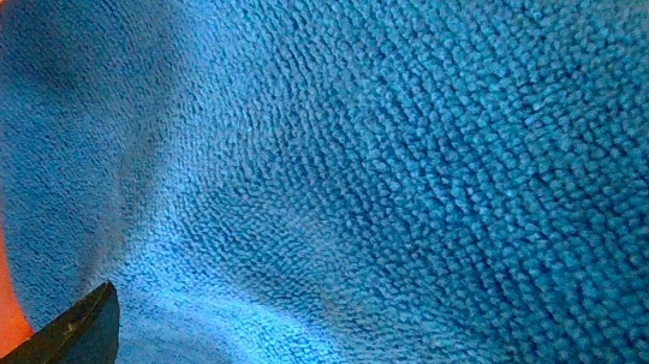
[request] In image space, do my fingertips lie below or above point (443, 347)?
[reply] Above.
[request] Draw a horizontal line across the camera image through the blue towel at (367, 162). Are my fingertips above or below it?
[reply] Below.
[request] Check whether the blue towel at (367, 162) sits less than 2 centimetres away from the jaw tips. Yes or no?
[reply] No.
